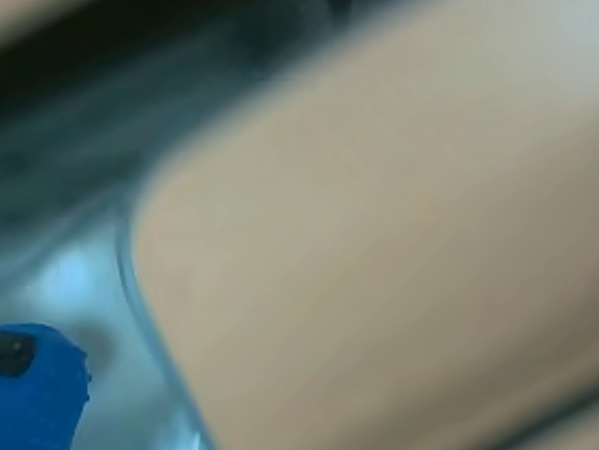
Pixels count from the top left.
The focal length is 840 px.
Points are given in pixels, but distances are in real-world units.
What is the direct line distance between the spot at (x=429, y=436) and the spot at (x=461, y=361)? Round it. I get 0.04 m.
Give me the range from the camera to the spot at (x=433, y=235). Round it. Its depth is about 0.35 m.
How far away from the viewer does the spot at (x=506, y=152) sit? Round it. Approximately 0.35 m.
Depth reading at the spot at (x=284, y=152)? Round it. Around 0.36 m.
For this image, determine the depth of the spot at (x=421, y=261). Round it. It's roughly 0.35 m from the lens.
Where along the depth axis is the spot at (x=461, y=361), counting from the camera? Round it. Roughly 0.35 m.
Work out how far the spot at (x=290, y=150) is from the spot at (x=433, y=235). Round it. Just about 0.07 m.
